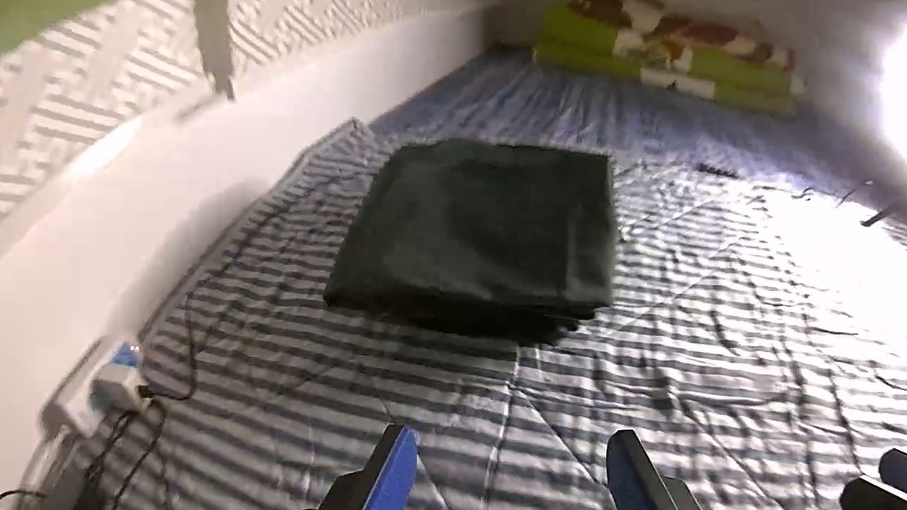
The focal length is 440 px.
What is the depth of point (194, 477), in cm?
29.3
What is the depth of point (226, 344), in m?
0.381
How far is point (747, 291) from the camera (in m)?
0.503
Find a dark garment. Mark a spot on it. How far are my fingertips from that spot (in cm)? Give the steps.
Where the fingertips would meet: pixel (510, 428), depth ≈ 13.1 cm
Dark garment: pixel (466, 235), depth ≈ 37.8 cm
Forward = object depth − fingertip depth = 37.8 − 13.1 = 24.7 cm
Right of the fingertips ≈ -3.8 cm
Down from the fingertips ≈ -10.2 cm
Straight-line distance = √(forward² + right² + down²) = √(24.7² + (-3.8)² + (-10.2)²) = 27.0 cm
